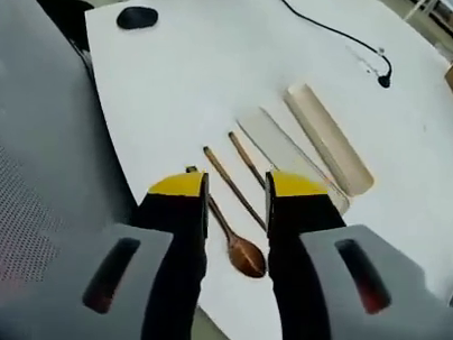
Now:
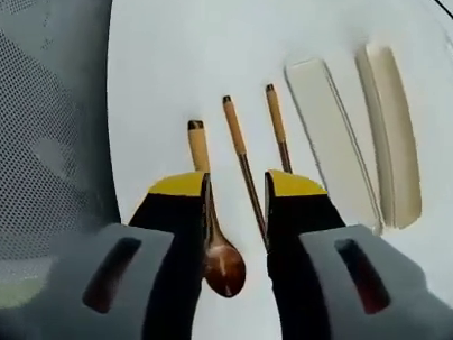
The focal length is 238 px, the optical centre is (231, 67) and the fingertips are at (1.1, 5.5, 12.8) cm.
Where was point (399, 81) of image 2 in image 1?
[320, 104]
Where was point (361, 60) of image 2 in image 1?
[288, 98]
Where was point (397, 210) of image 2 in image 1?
[353, 185]
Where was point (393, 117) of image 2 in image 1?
[324, 129]
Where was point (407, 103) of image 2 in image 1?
[331, 117]
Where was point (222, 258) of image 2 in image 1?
[243, 250]
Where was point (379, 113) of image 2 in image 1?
[312, 129]
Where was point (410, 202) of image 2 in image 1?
[362, 178]
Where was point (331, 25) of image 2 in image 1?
[260, 81]
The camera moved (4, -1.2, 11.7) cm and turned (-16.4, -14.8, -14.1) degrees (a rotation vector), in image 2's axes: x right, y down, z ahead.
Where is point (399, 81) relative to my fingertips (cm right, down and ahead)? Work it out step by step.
In image 1: (320, 104)
Lens distortion: too large to triangulate
Depth by eye ≈ 25.1 cm
Right of the camera ≈ 21.7 cm
Down from the camera ≈ 1.8 cm
From the fingertips = (right, down, depth) − fingertips = (21.7, 1.8, 25.1) − (1.1, 5.5, 12.8) = (20.6, -3.7, 12.3) cm
Between the fingers? no
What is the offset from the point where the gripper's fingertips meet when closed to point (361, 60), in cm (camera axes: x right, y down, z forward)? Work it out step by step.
In image 1: (288, 98)
Lens distortion: too large to triangulate
Depth by eye ≈ 27.8 cm
Right of the camera ≈ 17.0 cm
Down from the camera ≈ -1.0 cm
From the fingertips = (right, down, depth) − fingertips = (17.0, -1.0, 27.8) − (1.1, 5.5, 12.8) = (15.9, -6.5, 15.0) cm
Between the fingers? no
